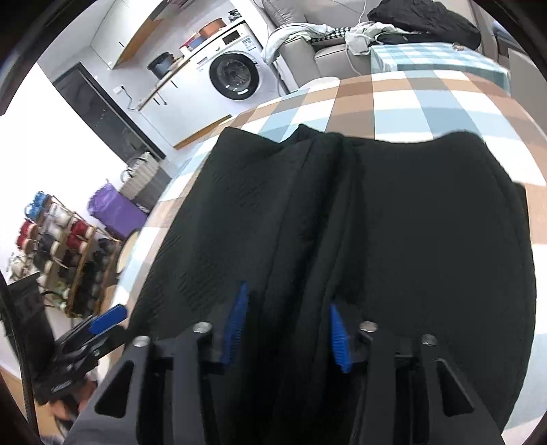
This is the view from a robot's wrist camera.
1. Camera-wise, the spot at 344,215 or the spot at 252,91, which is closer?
The spot at 344,215.
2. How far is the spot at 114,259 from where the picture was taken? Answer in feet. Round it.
4 feet.
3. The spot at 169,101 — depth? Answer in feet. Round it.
6 feet.
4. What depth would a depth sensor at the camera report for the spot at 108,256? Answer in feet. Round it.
4 feet.
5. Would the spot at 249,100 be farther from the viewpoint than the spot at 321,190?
Yes.
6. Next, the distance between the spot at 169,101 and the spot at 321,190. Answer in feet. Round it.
9 feet.
